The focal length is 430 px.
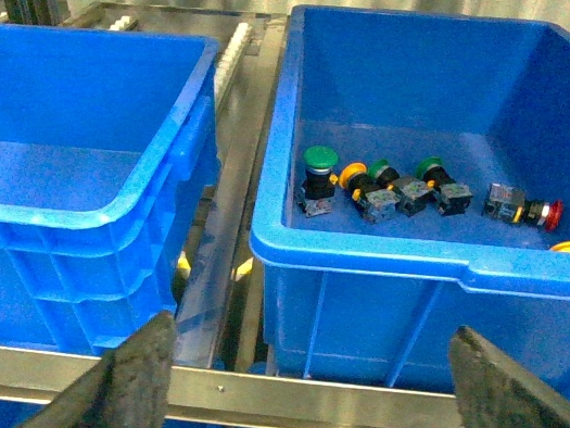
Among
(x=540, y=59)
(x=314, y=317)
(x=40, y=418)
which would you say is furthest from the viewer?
(x=540, y=59)

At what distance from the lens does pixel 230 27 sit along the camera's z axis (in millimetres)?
1039

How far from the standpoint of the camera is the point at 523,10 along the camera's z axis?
104.0 centimetres

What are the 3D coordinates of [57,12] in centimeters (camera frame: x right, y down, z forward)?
(-49.9, -44.1, 94.8)

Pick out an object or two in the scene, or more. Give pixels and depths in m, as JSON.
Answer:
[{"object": "red button", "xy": [543, 214], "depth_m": 0.517}, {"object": "steel crossbar", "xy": [306, 397], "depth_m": 0.340}]

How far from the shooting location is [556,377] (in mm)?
320

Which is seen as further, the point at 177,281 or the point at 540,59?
the point at 540,59

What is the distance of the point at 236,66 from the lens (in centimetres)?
84.9

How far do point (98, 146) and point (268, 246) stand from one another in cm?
46.5

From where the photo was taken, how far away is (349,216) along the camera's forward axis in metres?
0.540

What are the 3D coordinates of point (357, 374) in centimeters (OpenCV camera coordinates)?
(5.9, 13.1, 35.0)

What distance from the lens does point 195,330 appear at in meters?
0.381

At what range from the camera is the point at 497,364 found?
8.2 cm

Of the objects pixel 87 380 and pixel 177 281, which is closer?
pixel 87 380

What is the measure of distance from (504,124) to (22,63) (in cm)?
68.5

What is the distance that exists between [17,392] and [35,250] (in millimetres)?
181

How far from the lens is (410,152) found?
0.657 m

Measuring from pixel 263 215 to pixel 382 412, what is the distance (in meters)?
0.195
